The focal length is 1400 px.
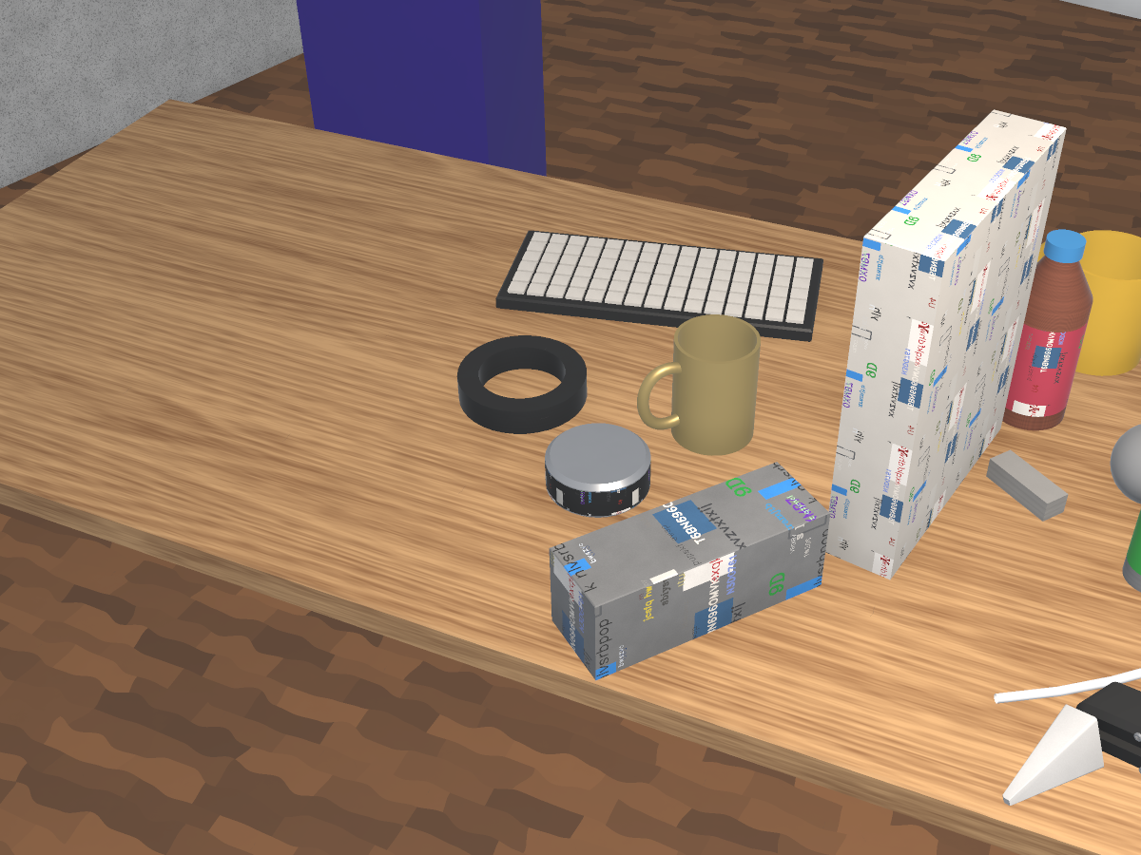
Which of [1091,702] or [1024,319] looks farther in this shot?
[1024,319]

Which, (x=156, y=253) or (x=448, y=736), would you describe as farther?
(x=448, y=736)

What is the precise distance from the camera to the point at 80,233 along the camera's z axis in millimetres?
1476

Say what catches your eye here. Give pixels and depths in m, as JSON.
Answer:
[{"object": "can", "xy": [597, 470], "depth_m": 1.101}, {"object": "block", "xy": [1027, 485], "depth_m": 1.102}]

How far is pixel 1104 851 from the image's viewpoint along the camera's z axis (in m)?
0.862

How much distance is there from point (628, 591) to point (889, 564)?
22.1 centimetres

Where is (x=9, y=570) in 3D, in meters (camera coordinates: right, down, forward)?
(-0.848, 0.216, 2.114)

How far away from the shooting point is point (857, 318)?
939mm

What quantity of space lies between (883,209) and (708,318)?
1.869 meters

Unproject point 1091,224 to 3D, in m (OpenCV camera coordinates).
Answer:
(1.060, -0.413, 2.851)

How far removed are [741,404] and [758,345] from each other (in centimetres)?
5.1

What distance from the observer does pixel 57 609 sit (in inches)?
80.63

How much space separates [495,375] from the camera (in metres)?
1.262

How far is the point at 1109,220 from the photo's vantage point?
2861mm

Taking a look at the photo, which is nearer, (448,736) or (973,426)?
(973,426)

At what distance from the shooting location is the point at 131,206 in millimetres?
1519

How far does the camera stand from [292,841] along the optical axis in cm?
172.7

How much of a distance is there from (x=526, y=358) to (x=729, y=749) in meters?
0.442
